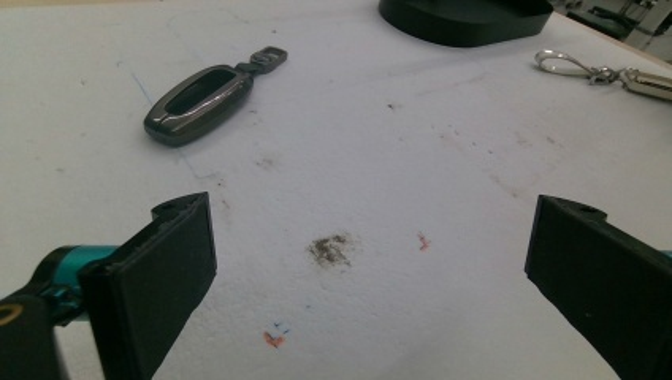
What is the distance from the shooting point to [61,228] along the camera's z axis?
164 mm

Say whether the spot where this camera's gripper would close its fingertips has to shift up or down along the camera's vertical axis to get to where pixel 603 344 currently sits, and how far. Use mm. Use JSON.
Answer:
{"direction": "down", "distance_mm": 27}

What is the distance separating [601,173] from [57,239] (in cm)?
37.1

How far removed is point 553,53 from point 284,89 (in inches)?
14.44

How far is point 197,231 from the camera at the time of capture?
8.3cm

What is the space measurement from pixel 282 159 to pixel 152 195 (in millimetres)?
79

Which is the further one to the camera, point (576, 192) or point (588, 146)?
point (588, 146)

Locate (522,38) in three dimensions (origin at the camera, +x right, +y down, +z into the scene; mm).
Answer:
(264, -211, 478)

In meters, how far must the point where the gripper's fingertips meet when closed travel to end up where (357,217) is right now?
0.090

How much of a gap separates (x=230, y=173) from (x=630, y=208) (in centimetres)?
28.8

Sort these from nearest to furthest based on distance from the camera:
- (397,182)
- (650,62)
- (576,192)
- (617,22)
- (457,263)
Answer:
1. (457,263)
2. (397,182)
3. (576,192)
4. (650,62)
5. (617,22)

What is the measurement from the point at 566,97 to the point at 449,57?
5.25 inches

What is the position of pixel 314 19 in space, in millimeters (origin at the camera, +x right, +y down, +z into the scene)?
(-23, -195, 393)

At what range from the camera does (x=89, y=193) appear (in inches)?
7.09

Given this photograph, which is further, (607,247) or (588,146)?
(588,146)

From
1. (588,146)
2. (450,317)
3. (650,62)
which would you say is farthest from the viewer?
(650,62)

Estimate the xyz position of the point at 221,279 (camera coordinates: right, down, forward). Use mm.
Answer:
(-53, 43, 161)

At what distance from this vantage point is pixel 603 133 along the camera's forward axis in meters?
0.327

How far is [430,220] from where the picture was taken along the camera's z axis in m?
0.210

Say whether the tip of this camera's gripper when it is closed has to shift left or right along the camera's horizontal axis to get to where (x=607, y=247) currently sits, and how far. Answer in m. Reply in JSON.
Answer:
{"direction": "right", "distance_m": 0.048}

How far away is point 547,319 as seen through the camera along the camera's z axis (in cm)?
17.7

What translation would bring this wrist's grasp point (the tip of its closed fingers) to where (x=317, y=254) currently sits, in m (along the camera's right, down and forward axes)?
(-0.020, 0.028, 0.067)

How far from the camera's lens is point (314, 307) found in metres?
0.159

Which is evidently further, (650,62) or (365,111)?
(650,62)

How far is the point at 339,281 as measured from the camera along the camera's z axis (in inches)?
6.73

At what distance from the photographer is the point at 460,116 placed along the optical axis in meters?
0.302

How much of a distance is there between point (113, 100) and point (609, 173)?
386 millimetres
